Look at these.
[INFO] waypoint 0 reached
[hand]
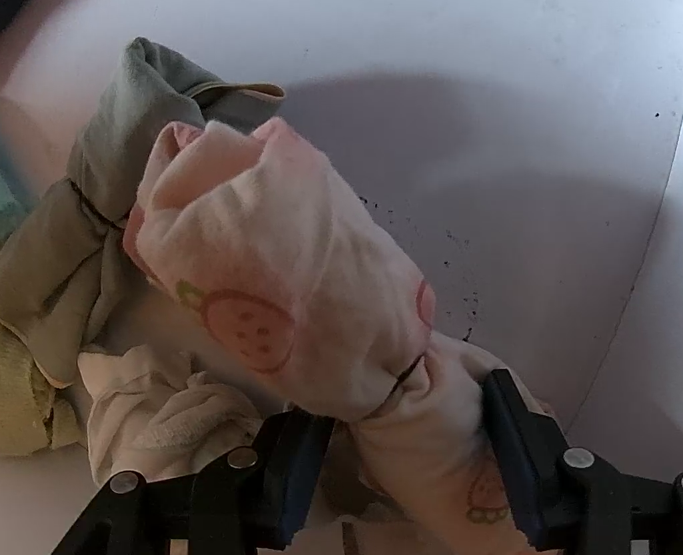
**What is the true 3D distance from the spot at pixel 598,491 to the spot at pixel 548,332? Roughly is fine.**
3 inches

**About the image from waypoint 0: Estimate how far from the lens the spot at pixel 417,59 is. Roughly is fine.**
5 inches

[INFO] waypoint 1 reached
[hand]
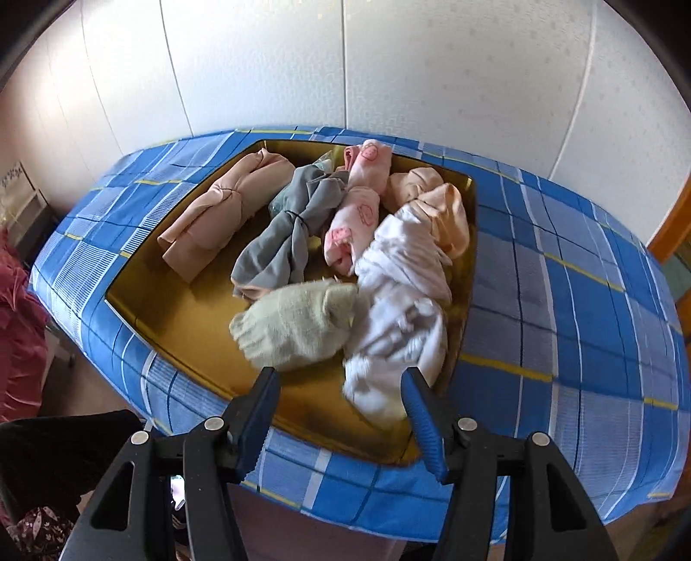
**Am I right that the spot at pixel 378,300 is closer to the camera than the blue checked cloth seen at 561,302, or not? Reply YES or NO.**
YES

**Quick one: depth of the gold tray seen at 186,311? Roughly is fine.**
9 inches

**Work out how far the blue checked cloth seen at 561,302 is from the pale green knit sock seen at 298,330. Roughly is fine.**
11 inches

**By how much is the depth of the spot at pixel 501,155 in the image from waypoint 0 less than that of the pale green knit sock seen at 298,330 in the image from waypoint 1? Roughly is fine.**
1 inch

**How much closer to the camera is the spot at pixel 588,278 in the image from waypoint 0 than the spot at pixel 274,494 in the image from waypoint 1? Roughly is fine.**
1 inch

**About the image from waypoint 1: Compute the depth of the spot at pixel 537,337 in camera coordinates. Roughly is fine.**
8 inches

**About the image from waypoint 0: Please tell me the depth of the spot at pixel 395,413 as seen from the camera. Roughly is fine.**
4 inches

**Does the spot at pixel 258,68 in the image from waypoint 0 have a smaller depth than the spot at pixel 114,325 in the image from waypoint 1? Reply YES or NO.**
YES

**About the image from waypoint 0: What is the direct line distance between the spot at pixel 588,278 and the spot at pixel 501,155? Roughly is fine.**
2 inches

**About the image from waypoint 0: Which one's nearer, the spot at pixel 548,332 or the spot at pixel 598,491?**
The spot at pixel 598,491

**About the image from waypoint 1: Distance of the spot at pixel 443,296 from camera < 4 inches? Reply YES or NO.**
NO

